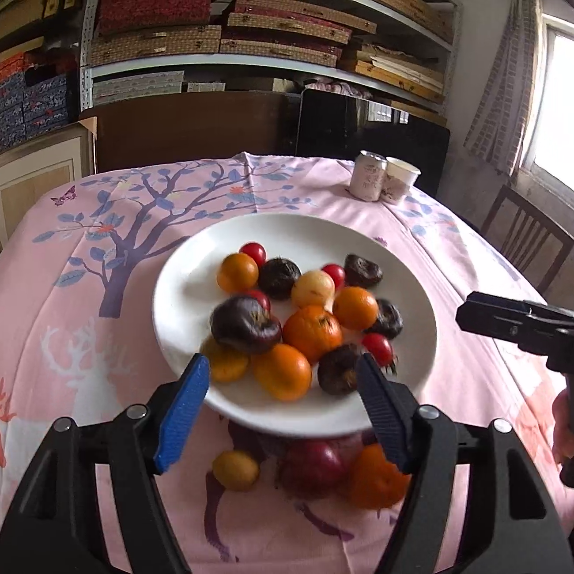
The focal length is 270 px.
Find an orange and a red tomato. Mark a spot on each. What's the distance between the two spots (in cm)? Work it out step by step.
Orange: pixel (311, 330), depth ≈ 19.2 cm
Red tomato: pixel (253, 250), depth ≈ 26.8 cm
Offset in the image plane ≈ 8.5 cm
Depth offset = 26.8 − 19.2 = 7.6 cm
Distance = √(offset in the image plane² + depth offset²) = √(8.5² + 7.6²) = 11.4 cm
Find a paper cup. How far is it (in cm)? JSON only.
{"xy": [402, 174], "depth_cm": 46.1}
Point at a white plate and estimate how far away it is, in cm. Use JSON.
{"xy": [186, 293], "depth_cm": 24.1}
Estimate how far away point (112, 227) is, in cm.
33.0
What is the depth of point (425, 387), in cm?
21.3
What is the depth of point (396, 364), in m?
0.213
